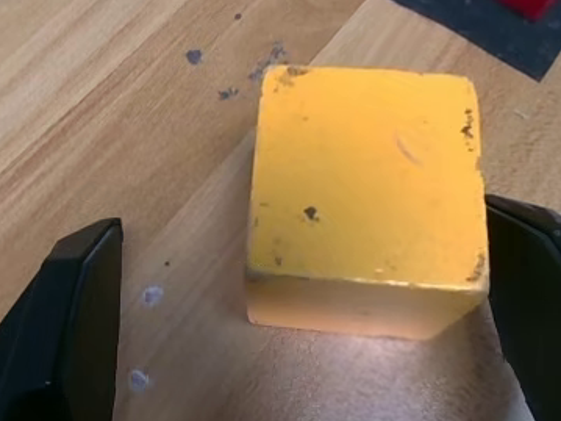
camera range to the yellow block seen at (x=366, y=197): 10.0cm.
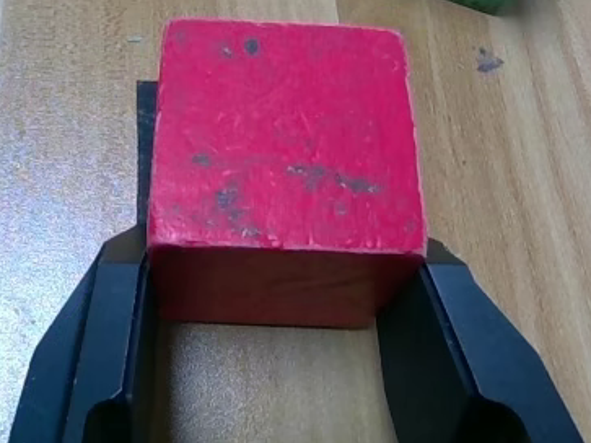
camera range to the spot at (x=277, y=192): 9.5cm.
